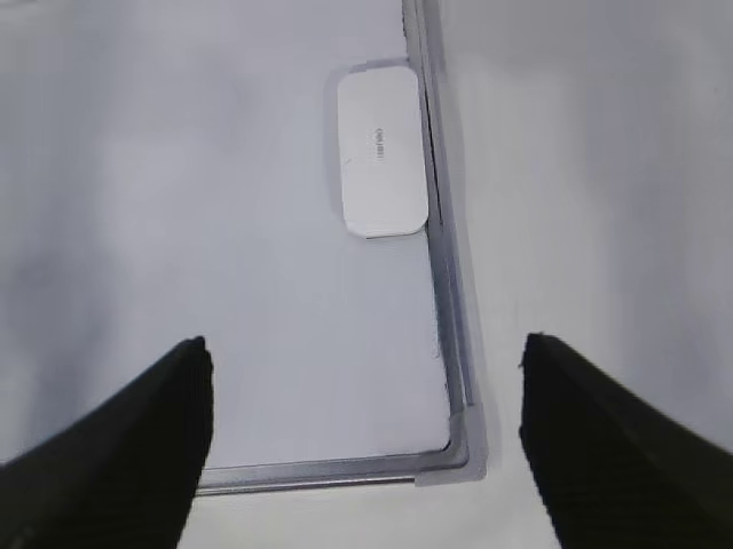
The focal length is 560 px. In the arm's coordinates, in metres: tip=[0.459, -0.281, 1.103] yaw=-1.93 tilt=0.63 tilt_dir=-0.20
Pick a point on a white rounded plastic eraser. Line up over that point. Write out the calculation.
White rounded plastic eraser: pixel (380, 125)
Spot straight below the gripper: (402, 365)
Error right in the picture ≈ -0.012 m
Error up in the picture ≈ 0.176 m
Picture right, in the arm's axes = (cos(yaw), sin(yaw)) = (cos(-1.93), sin(-1.93)) = (-0.352, -0.936)
Picture up, in the arm's axes = (-sin(yaw), cos(yaw)) = (0.936, -0.352)
Move = error right × picture right + error up × picture up = -0.012 × (-0.352, -0.936) + 0.176 × (0.936, -0.352) = (0.169, -0.051) m
Goal = tip + move = (0.459, -0.281) + (0.169, -0.051) = (0.628, -0.332) m
Length of the move = √(0.169² + (-0.051)²) = 0.177 m
Lined up before the move (within 0.02 m)? 0.177 ≥ 0.02, so no
